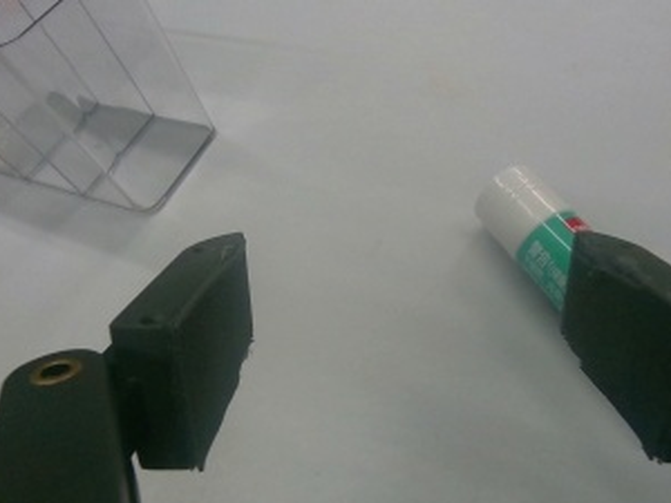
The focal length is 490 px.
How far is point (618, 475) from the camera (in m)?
0.14
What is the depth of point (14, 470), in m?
0.05
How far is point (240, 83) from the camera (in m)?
0.26
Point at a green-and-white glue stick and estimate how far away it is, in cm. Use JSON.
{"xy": [528, 217], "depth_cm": 16.2}
